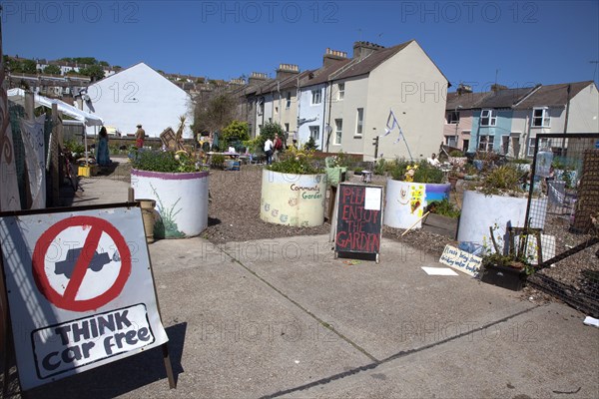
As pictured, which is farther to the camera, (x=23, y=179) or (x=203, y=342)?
(x=23, y=179)

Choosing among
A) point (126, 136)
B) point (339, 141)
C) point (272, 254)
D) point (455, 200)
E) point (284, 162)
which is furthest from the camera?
point (126, 136)

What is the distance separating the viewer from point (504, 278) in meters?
5.41

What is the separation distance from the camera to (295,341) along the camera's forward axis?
3.71 metres

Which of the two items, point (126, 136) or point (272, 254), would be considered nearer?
point (272, 254)

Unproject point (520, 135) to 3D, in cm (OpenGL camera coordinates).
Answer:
(1966, 573, -3700)

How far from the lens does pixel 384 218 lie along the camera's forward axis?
8672 mm

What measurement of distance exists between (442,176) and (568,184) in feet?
15.0

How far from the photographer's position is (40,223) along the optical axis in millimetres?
2648

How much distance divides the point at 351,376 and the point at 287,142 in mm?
33239

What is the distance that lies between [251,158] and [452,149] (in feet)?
58.7

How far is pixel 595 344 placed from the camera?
399 centimetres

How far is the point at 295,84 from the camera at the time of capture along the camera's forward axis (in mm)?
35781

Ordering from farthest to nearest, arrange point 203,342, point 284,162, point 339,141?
1. point 339,141
2. point 284,162
3. point 203,342

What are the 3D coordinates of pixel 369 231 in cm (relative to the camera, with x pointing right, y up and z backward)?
(107, -50, -635)

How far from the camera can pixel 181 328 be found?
3.82m

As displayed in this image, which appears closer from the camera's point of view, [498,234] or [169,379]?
[169,379]

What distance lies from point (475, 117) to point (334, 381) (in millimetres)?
42442

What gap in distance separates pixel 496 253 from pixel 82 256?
506cm

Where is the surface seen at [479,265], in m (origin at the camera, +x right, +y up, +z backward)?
(2.54, -0.94, -5.86)

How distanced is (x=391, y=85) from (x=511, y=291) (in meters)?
24.5

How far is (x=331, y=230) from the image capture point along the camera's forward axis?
6.95m

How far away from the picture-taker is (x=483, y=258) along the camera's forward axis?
18.7 feet
